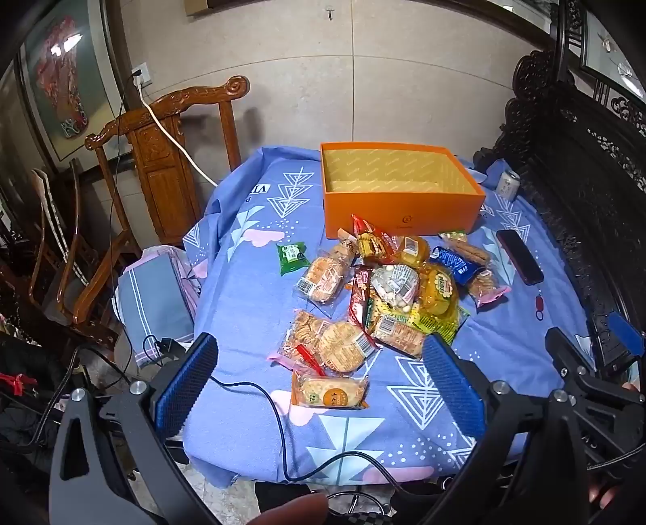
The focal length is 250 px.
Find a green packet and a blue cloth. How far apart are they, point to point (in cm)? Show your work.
Green packet: at (290, 254), depth ~ 44.9 cm
Blue cloth: at (407, 429), depth ~ 27.6 cm
Difference in the image plane ~ 30.4 cm
Depth difference = 44.9 - 27.6 = 17.3 cm
Distance = sqrt(difference in the image plane**2 + depth difference**2) = sqrt(30.4**2 + 17.3**2) = 35.0 cm
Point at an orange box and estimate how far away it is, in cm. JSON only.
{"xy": [418, 199], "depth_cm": 42.2}
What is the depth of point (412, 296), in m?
0.37
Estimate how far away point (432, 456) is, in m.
0.24
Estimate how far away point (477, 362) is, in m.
0.32
